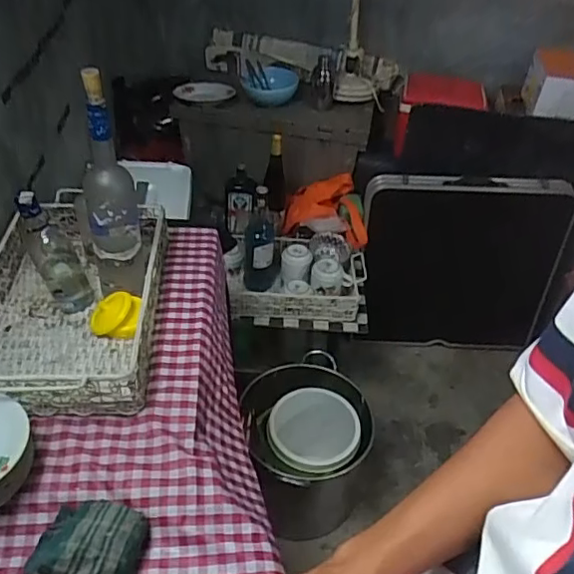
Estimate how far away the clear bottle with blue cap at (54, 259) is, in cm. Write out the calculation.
Edges: (20, 192), (82, 310)
Physical span ≈ 20.8 cm
Span in pixels = √((82 − 20)² + (310 − 192)²) = 133 px
Focal length ≈ 570 px
Depth = focal length × physical span ÷ span in pixels = 570 × 20.8 ÷ 133 = 89.1 cm
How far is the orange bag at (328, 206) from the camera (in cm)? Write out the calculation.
Edges: (283, 229), (366, 229)
Physical span ≈ 25.3 cm
Span in pixels = 366 − 283 = 83 px
Depth = focal length × physical span ÷ span in pixels = 570 × 25.3 ÷ 83 = 173.7 cm
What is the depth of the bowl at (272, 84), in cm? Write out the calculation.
Edges: (240, 82), (299, 82)
Physical span ≈ 17.4 cm
Span in pixels = 299 − 240 = 59 px
Depth = focal length × physical span ÷ span in pixels = 570 × 17.4 ÷ 59 = 168.1 cm
